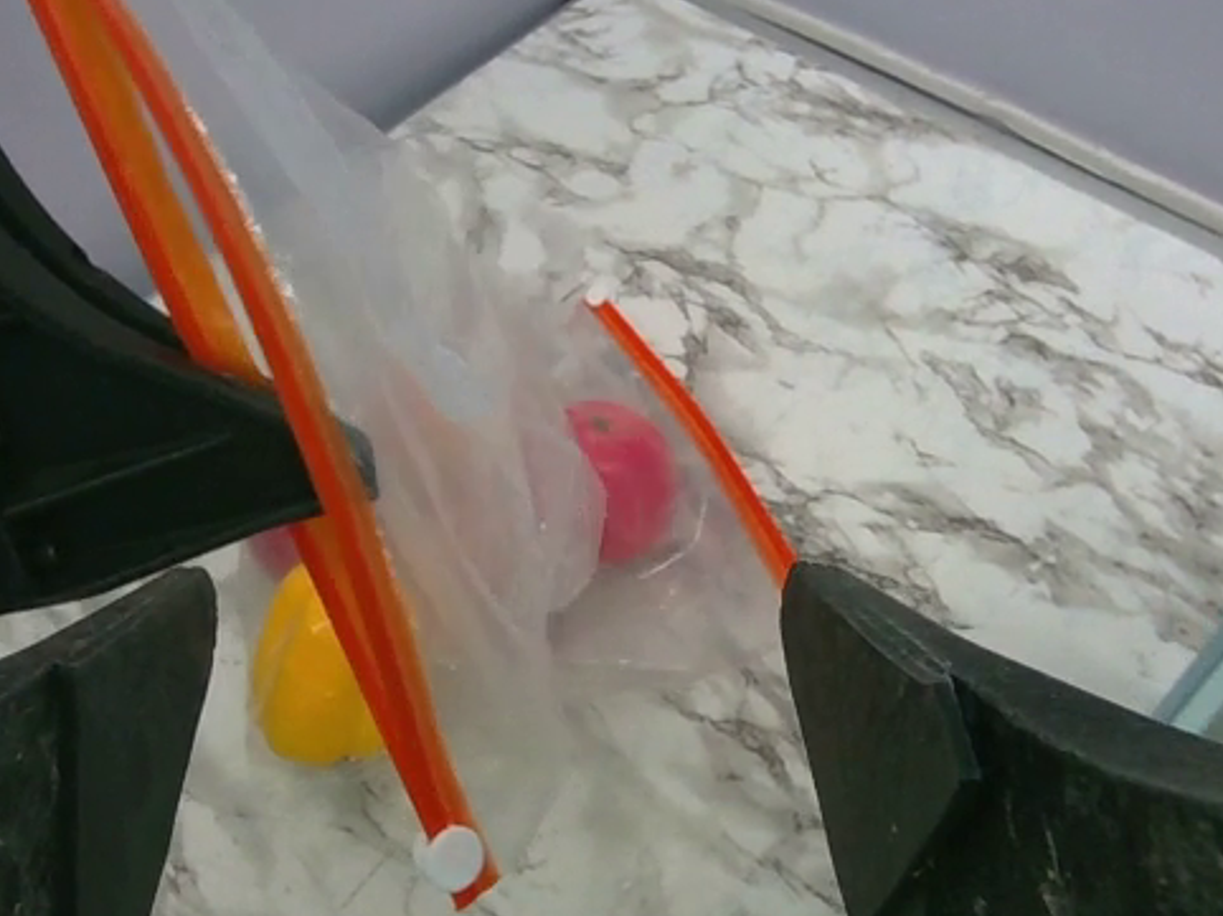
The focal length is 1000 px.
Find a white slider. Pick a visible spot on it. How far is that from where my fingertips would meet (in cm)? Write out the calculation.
Where the fingertips would meet: pixel (496, 584), depth ≈ 14.9 cm
White slider: pixel (452, 856), depth ≈ 22.7 cm
Ahead = object depth − fingertip depth = 22.7 − 14.9 = 7.8 cm
Right of the fingertips ≈ -1.4 cm
Down from the fingertips ≈ 7.2 cm
Straight-line distance = √(ahead² + right² + down²) = √(7.8² + (-1.4)² + 7.2²) = 10.7 cm
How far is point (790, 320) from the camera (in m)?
0.581
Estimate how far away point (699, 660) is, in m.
0.479
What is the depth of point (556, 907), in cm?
42.9
